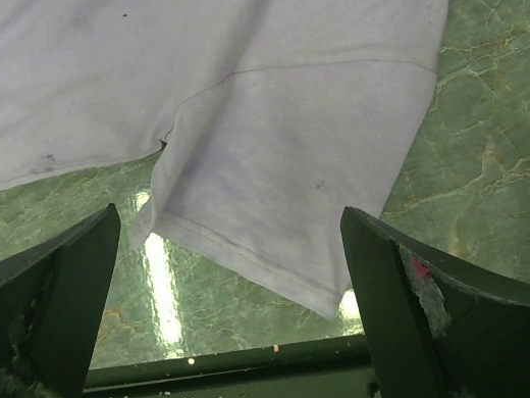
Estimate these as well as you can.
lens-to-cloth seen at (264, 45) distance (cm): 29.9
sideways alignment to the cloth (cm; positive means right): 2.6
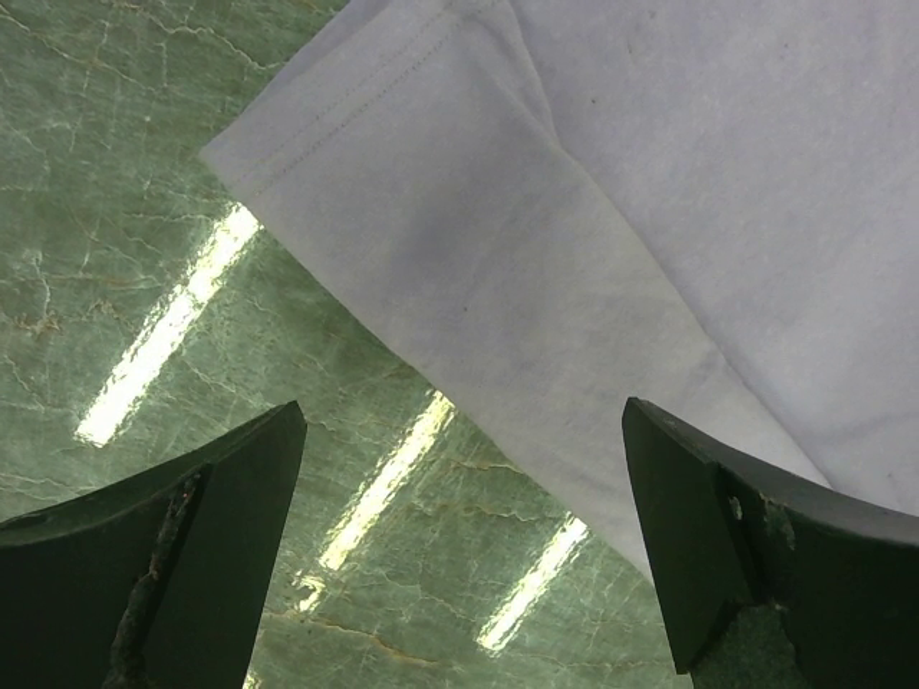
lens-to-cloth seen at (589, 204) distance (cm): 21.3
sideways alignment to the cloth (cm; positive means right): 4.8
